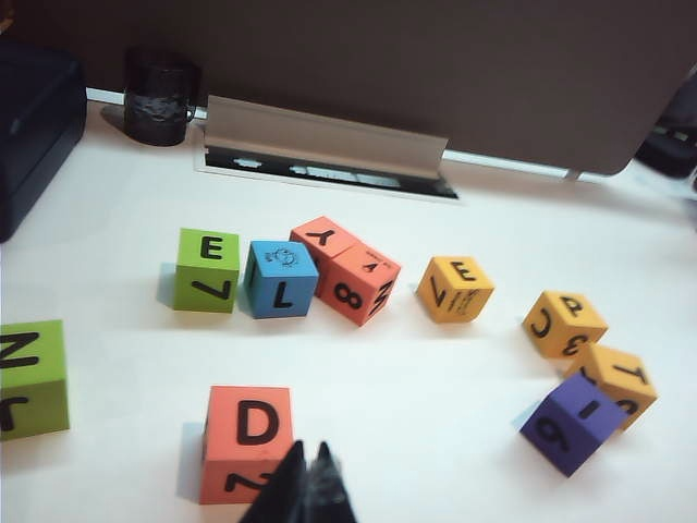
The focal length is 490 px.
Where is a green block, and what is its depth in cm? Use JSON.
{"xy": [29, 376], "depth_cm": 28.3}
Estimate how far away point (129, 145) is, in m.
0.611
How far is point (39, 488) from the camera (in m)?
0.285
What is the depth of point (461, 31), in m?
0.710
